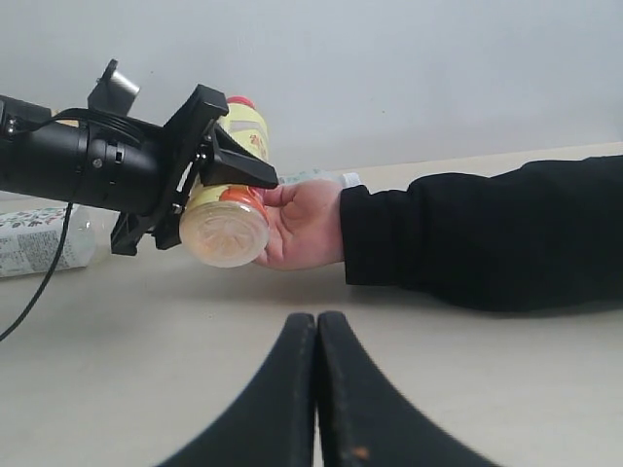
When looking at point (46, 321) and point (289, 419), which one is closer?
point (289, 419)

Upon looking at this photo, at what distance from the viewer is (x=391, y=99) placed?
65.3 centimetres

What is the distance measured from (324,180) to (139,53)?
0.36 m

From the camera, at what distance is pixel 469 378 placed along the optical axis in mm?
351

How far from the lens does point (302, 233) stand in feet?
1.39

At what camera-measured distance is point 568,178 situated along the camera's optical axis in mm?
367

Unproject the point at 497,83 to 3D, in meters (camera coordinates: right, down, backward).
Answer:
(0.247, -0.174, -0.637)

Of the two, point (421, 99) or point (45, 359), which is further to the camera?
point (421, 99)

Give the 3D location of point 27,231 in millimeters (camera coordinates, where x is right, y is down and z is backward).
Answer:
(-293, 17, -504)

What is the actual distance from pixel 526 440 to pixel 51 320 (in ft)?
1.37

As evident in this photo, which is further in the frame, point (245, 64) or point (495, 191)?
point (245, 64)

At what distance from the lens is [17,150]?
272mm

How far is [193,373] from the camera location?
15.17 inches

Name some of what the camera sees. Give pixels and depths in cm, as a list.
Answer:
- table (438, 370): 36.1 cm
- white-green labelled bottle (39, 244): 51.2 cm

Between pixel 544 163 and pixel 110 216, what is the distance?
505 mm

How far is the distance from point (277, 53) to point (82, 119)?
0.37 m

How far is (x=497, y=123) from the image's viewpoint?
667mm

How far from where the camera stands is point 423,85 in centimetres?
64.1
